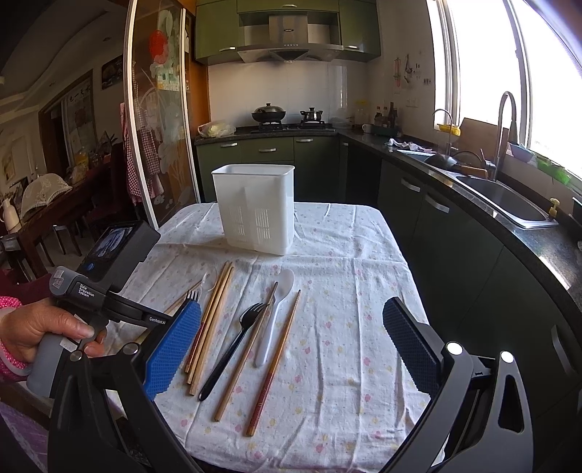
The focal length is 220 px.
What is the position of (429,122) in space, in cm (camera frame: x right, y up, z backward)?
(101.3, 85.4, -122.5)

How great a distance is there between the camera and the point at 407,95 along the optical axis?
4.529ft

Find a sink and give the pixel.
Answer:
(509,204)

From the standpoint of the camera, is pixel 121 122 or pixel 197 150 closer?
pixel 121 122

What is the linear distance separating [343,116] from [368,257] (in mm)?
2274

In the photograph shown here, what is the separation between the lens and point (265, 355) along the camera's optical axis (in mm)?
247

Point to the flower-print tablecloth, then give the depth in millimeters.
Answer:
(345, 327), 279 millimeters

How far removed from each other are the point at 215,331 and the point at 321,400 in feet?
0.547

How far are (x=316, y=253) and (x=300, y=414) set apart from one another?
290 mm

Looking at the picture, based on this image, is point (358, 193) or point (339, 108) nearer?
point (358, 193)

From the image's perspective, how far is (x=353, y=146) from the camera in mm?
1414

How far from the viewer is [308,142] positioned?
1.797m

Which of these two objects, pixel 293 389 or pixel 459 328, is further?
pixel 459 328

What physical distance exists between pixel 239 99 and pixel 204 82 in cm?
44.4

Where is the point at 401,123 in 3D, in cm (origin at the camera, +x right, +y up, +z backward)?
(97.7, 102.4, -158.9)

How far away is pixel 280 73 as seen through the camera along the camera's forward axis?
6.152 ft

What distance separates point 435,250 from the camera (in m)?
0.639

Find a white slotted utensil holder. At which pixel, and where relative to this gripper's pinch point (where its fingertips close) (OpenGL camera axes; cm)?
[254, 211], offset (-6.0, 8.6, -25.5)

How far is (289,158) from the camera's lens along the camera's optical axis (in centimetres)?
186.9

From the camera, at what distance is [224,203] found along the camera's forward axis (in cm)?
39.7
